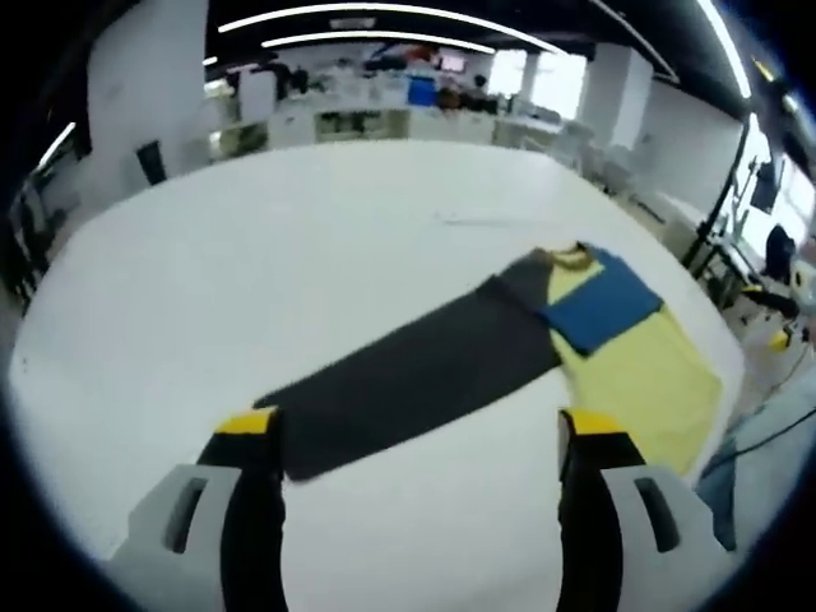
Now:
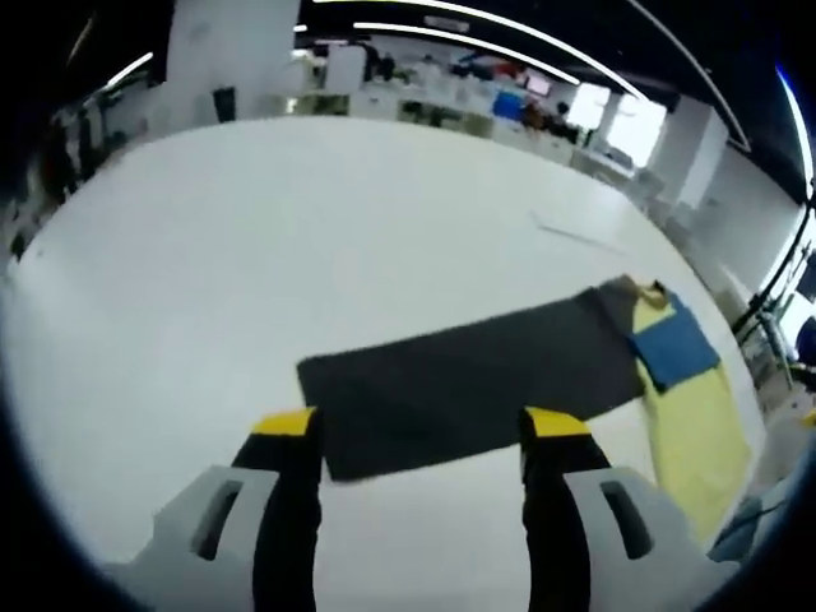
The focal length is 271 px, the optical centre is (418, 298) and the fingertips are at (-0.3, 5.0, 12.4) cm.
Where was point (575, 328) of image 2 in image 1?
[481, 318]
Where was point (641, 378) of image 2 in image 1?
[558, 348]
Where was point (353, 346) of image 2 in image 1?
[297, 377]
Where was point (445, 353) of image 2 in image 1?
[366, 370]
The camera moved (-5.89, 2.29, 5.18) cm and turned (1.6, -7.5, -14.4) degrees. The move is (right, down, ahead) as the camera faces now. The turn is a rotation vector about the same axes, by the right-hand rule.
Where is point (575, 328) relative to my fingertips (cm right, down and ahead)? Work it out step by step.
Match in image 1: (481, 318)
Lens distortion: too large to triangulate
Depth by eye ≈ 24.8 cm
Right of the camera ≈ 16.4 cm
Down from the camera ≈ 3.1 cm
From the fingertips = (right, down, depth) − fingertips = (16.4, 3.1, 24.8) − (-0.3, 5.0, 12.4) = (16.7, -1.9, 12.4) cm
Between the fingers? no
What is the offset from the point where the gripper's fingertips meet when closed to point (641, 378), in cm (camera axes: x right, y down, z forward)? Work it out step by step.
Match in image 1: (558, 348)
Lens distortion: too large to triangulate
Depth by eye ≈ 21.1 cm
Right of the camera ≈ 24.4 cm
Down from the camera ≈ 8.7 cm
From the fingertips = (right, down, depth) − fingertips = (24.4, 8.7, 21.1) − (-0.3, 5.0, 12.4) = (24.7, 3.7, 8.7) cm
Between the fingers? no
